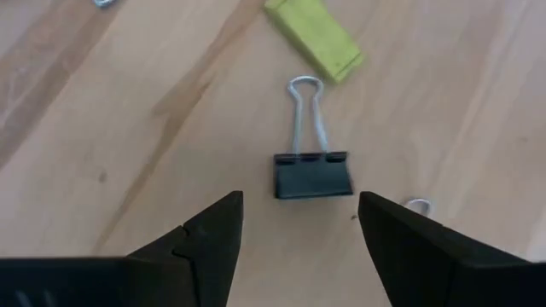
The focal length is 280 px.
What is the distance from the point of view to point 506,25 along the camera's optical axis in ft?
0.507

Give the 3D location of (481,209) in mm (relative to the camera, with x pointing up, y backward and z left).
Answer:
(-28, -144, -109)

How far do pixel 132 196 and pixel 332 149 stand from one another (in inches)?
3.52

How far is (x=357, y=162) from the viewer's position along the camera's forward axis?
132 millimetres

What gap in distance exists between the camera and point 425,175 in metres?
0.139

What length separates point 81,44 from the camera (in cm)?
11.2

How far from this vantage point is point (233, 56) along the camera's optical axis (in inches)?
4.86

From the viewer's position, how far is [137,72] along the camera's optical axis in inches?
4.55

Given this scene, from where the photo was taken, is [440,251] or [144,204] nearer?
[440,251]

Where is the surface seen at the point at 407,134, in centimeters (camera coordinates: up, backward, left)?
(1.1, -13.8, -6.7)

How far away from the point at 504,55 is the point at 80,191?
0.222 meters

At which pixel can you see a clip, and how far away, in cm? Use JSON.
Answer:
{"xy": [313, 174], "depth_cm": 12.6}

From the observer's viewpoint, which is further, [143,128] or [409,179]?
[409,179]

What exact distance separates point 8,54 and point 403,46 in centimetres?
17.4

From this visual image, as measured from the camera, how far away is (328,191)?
0.415 feet

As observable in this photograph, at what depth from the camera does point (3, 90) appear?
0.349 feet

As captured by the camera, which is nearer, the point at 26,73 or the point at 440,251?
the point at 440,251

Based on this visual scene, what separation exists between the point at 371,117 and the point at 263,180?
0.061 meters
